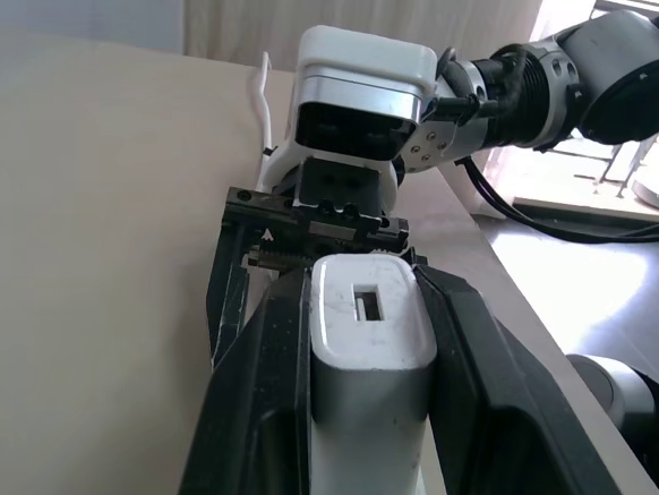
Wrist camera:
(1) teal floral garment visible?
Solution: No.
